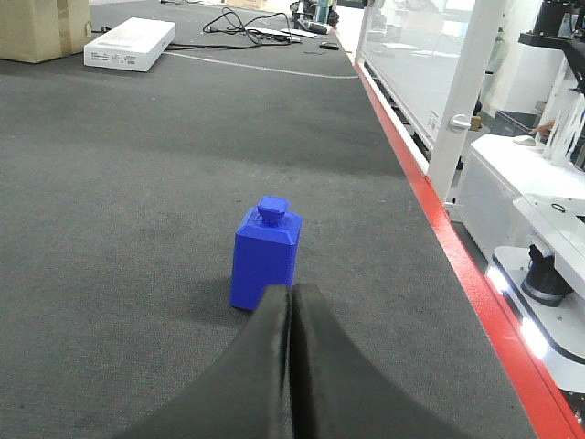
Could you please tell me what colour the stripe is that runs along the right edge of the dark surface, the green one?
It's red, not green.

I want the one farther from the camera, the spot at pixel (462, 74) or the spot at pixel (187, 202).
The spot at pixel (462, 74).

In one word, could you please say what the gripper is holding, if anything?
Nothing

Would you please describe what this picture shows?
A blue block with a small knob on top stands on a dark grey surface with a red stripe along its right edge, with cables and boxes in the background and a dark, blurry shape in the foreground.

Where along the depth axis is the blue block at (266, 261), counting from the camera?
335 millimeters.

